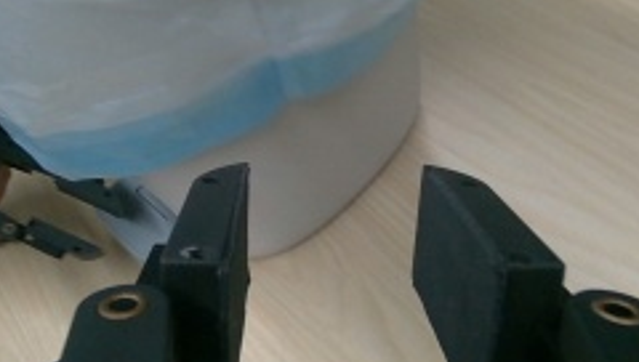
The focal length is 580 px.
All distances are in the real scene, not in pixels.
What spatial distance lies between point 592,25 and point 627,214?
0.463 ft

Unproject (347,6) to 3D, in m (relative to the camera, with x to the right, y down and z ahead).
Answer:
(0.009, -0.056, 0.186)

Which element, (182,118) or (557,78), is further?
(557,78)

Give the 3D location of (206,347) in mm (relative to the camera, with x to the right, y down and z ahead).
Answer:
(-15, 21, 74)

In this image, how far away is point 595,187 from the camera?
0.321m

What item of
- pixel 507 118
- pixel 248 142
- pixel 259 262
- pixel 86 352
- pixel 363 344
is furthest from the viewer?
pixel 507 118

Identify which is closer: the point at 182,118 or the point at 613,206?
the point at 182,118

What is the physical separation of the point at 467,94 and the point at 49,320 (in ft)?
0.968

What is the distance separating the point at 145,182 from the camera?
275 millimetres

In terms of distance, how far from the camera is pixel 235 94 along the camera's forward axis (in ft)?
0.641

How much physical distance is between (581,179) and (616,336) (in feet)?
0.926

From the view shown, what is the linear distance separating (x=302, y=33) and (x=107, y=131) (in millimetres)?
76

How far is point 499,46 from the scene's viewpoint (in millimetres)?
390

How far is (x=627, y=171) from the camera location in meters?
0.322

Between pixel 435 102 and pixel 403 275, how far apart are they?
12.1cm

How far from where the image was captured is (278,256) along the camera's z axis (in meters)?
0.335

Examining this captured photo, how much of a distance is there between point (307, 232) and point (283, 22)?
16.8 cm

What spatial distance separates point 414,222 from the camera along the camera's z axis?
33.0cm

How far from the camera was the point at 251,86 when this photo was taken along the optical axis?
0.196m

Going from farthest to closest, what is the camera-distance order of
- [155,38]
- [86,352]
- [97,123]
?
[97,123] > [155,38] > [86,352]

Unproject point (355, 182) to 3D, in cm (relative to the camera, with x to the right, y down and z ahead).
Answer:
(2.0, 0.1, 33.0)

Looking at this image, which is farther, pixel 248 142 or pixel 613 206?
pixel 613 206

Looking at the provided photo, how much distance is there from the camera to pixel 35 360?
327 millimetres
